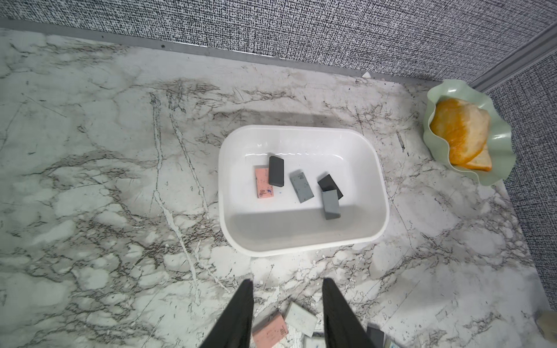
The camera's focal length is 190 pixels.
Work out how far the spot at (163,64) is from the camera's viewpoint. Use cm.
31.9cm
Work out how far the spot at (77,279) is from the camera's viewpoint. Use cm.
22.5cm
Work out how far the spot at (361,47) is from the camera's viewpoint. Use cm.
40.8cm
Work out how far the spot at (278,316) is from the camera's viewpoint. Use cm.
26.2cm
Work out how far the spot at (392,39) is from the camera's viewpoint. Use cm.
39.9cm
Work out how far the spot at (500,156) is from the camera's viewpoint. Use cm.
41.2cm
